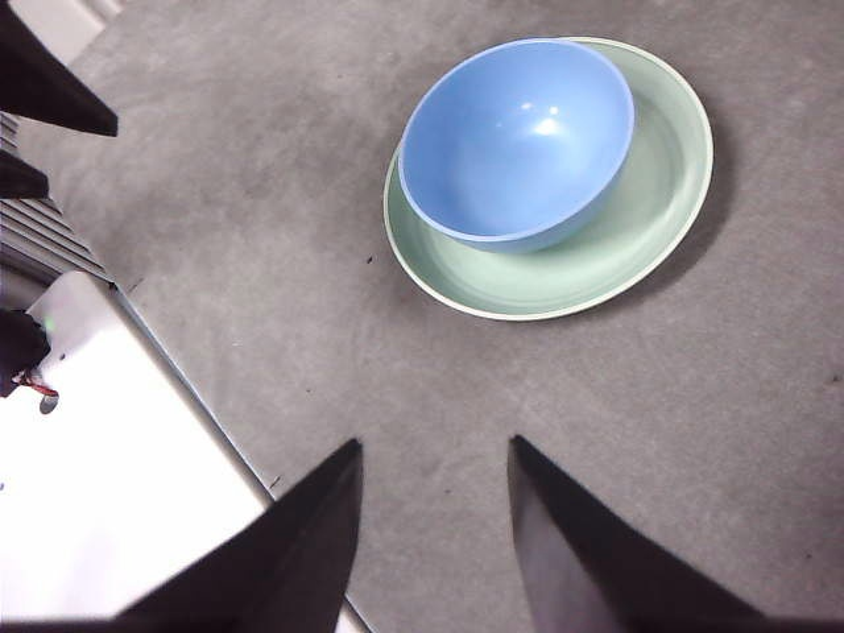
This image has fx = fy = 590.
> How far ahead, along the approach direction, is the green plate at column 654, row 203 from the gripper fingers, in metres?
Roughly 0.244 m.
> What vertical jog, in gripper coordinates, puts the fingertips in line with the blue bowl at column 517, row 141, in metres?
0.036 m up.
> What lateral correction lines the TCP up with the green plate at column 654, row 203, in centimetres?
12.9 cm right.
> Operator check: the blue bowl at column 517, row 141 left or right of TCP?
Right.
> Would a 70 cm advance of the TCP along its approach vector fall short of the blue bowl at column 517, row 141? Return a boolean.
False
